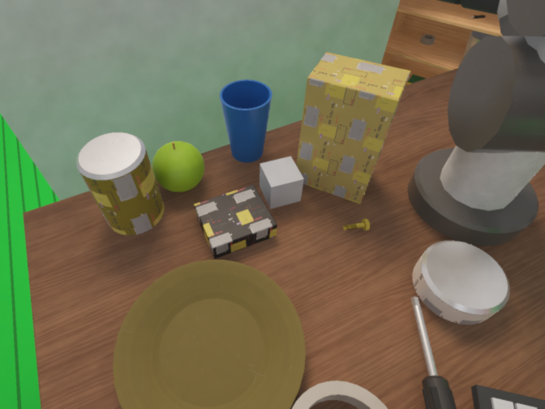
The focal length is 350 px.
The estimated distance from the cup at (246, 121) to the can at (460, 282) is thirty centimetres.
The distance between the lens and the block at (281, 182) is forty-four centimetres.
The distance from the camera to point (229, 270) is thirty-nine centimetres.
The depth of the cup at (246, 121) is forty-five centimetres.
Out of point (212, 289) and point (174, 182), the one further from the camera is point (174, 182).
